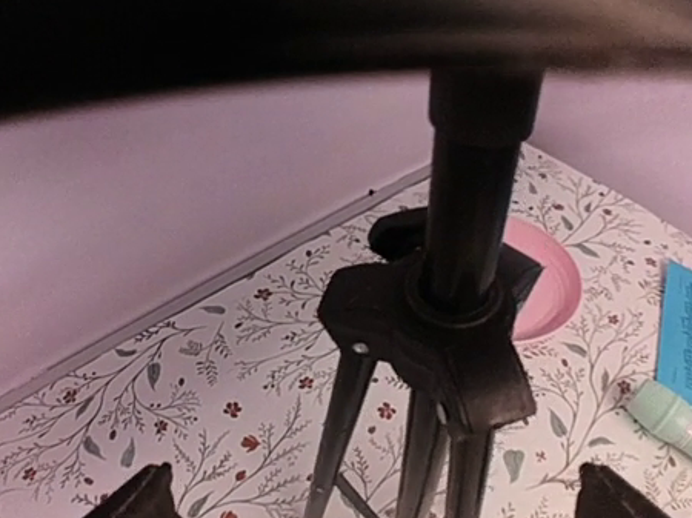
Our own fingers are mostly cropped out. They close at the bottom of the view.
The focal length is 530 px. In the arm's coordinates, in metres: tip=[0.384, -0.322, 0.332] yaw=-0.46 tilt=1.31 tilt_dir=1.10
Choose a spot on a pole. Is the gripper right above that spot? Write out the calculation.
Pole: pixel (471, 211)
Where the gripper would land: below the image
Error right in the image ≈ 0.019 m
Error up in the image ≈ 0.048 m
Image right, in the arm's axes = (cos(yaw), sin(yaw)) = (cos(-0.46), sin(-0.46)) = (0.896, -0.444)
Image up, in the arm's axes = (-sin(yaw), cos(yaw)) = (0.444, 0.896)
Move = error right × image right + error up × image up = 0.019 × (0.896, -0.444) + 0.048 × (0.444, 0.896) = (0.038, 0.035) m
Target = tip + move = (0.384, -0.322) + (0.038, 0.035) = (0.422, -0.287) m
Distance to move = √(0.038² + 0.035²) = 0.052 m
Lined up (within 0.02 m)? 0.052 ≥ 0.02, so no
